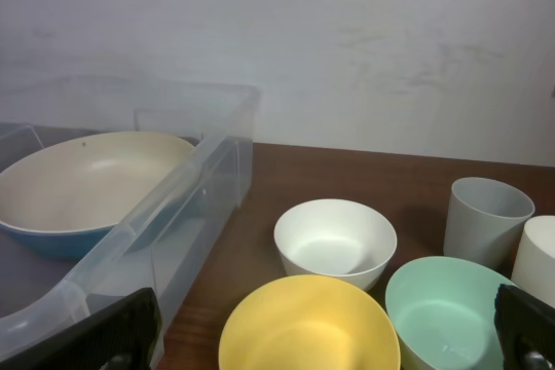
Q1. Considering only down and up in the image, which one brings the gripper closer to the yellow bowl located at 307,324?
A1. Down.

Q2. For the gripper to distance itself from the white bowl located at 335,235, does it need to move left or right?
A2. Left.

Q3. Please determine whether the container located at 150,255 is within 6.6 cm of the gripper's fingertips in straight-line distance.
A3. No.

